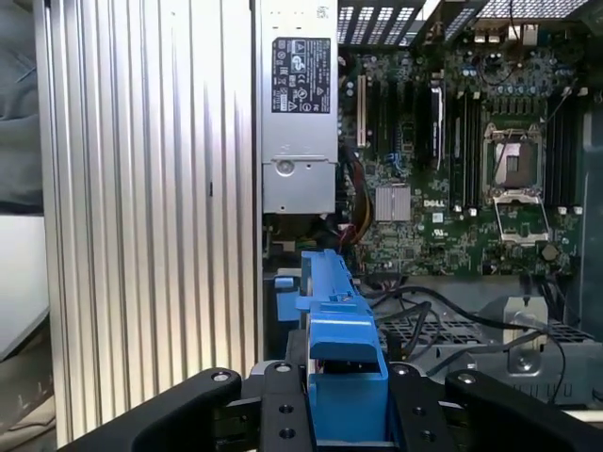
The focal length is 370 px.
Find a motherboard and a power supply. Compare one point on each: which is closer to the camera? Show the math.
Motherboard: at (451, 151), depth ≈ 47.5 cm
Power supply: at (299, 114), depth ≈ 32.6 cm
Depths: 32.6 < 47.5
Answer: power supply
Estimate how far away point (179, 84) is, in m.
0.50
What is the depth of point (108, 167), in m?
0.51
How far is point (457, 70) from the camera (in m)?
0.47
